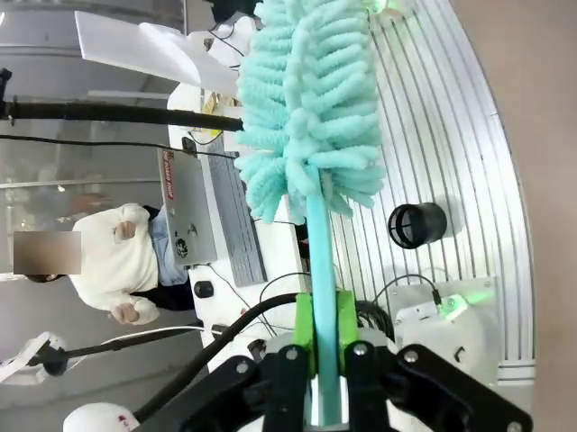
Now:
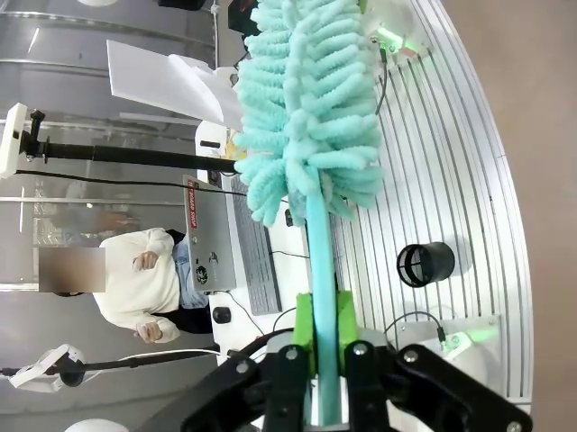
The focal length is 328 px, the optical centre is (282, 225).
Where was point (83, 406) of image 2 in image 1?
[69, 395]
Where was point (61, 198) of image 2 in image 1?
[33, 182]
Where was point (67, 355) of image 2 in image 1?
[48, 343]
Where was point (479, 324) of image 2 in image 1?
[474, 286]
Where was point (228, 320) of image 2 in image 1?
[211, 294]
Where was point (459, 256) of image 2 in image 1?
[451, 217]
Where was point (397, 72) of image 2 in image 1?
[380, 32]
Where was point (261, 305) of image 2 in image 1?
[244, 276]
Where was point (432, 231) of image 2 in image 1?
[422, 192]
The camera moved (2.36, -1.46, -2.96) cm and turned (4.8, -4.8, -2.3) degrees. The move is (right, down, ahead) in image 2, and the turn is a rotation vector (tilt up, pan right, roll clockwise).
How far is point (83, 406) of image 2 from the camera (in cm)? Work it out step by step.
Same point in image 1: (69, 395)
Lens distortion: too large to triangulate
Estimated depth ≈ 155.4 cm
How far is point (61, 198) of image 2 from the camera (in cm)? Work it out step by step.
Same point in image 1: (33, 182)
Lens distortion: too large to triangulate
Estimated depth ≈ 182.2 cm
